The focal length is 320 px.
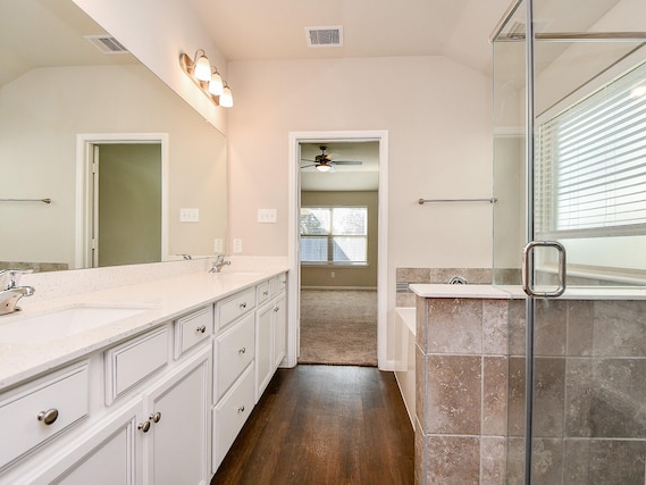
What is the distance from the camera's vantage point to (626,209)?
1.22 meters

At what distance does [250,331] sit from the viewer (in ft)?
5.85

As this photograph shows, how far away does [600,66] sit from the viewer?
1.35 meters

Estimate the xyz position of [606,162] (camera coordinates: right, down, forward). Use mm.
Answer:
(1140, -319, 1262)

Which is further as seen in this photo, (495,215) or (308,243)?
(308,243)

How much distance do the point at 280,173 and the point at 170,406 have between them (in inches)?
82.0

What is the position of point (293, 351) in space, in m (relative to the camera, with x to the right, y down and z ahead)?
(-0.25, 0.93, 2.72)

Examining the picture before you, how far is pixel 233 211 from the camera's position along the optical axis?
2797 millimetres

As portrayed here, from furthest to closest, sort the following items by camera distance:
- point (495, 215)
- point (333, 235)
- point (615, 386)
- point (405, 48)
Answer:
1. point (333, 235)
2. point (405, 48)
3. point (495, 215)
4. point (615, 386)

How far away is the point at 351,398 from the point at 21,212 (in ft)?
6.65

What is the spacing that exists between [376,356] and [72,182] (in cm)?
261

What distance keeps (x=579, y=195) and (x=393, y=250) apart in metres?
1.50

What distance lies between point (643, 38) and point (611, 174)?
55 centimetres

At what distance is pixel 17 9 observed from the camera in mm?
1049

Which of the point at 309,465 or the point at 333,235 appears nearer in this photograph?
the point at 309,465

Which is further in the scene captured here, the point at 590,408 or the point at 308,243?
the point at 308,243

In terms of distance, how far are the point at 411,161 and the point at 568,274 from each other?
1.72 m

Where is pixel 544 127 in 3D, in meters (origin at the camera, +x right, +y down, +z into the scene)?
(0.91, -0.47, 1.30)

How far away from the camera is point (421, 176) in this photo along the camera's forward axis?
2693mm

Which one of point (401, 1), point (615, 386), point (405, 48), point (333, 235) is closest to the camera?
point (615, 386)

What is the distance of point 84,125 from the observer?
1.31m

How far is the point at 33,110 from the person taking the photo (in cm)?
112

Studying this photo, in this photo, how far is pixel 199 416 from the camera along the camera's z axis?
119cm
